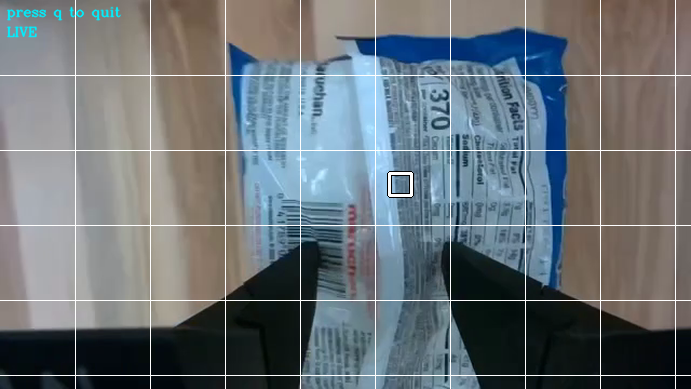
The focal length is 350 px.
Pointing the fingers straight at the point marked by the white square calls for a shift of 0.2 in to the right and 0.9 in up.
